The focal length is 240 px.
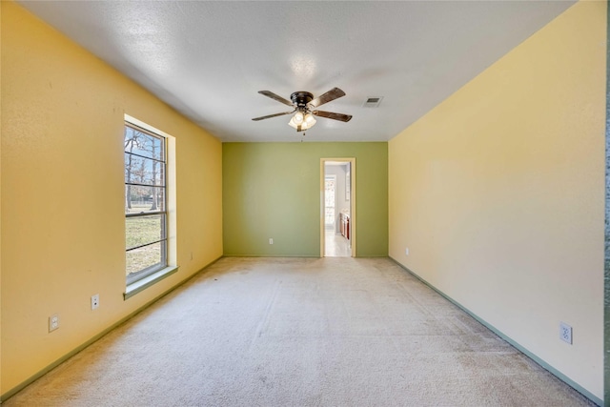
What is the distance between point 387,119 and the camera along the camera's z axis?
11.9ft

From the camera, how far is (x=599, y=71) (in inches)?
54.4

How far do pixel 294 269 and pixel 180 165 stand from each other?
2.48m

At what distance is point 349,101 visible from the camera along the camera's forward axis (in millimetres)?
2920

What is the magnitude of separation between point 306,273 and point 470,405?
9.02 feet

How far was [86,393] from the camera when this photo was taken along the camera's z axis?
149 centimetres

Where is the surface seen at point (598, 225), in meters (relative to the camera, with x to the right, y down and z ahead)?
(1.71, 0.13, 1.38)

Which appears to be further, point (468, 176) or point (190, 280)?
point (190, 280)

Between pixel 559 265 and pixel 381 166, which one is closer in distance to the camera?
pixel 559 265

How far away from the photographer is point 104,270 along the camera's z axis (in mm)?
2137

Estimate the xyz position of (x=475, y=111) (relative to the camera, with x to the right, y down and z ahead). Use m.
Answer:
(1.71, -0.93, 2.38)

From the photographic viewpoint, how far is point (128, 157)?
2576mm

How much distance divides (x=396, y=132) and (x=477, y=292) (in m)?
2.94

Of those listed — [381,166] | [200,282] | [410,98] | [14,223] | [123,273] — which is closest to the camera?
[14,223]

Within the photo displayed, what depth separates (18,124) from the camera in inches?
59.2

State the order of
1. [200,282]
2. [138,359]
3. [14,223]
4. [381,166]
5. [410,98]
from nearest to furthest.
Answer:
[14,223] < [138,359] < [410,98] < [200,282] < [381,166]

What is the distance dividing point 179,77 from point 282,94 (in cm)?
104

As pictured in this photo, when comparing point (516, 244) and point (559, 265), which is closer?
point (559, 265)

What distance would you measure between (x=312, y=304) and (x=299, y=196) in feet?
8.75

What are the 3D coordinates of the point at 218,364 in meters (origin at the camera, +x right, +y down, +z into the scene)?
(-0.64, 1.19, 1.75)

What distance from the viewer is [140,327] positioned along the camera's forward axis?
2250mm

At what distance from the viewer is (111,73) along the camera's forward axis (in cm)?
220

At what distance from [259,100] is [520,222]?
2822 millimetres
